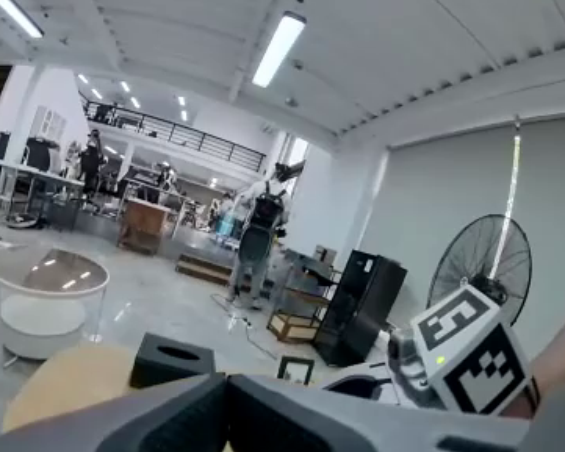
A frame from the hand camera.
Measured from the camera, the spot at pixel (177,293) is 2.279 m away.
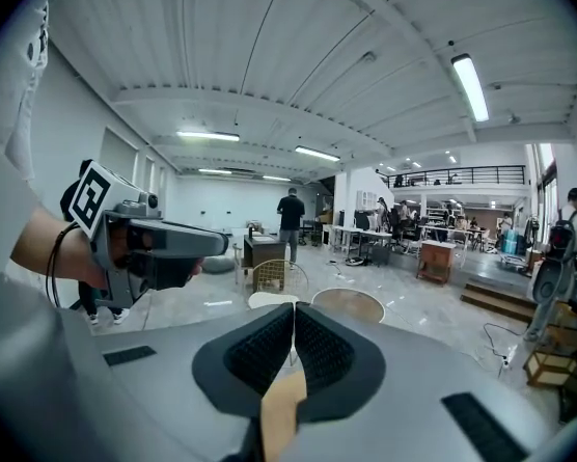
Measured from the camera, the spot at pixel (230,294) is 2.094 m away.
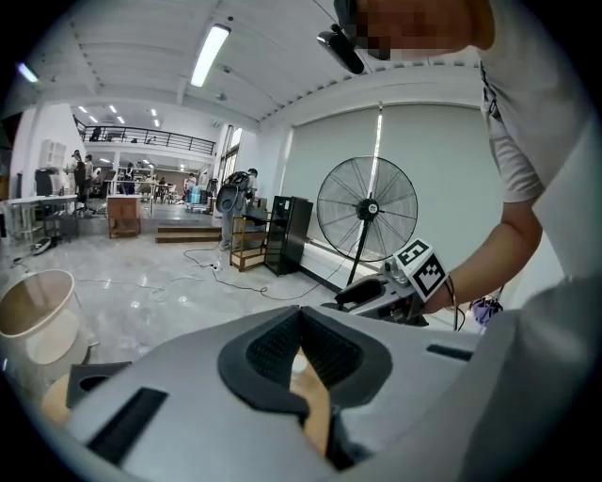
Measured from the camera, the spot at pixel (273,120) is 2.645 m away.
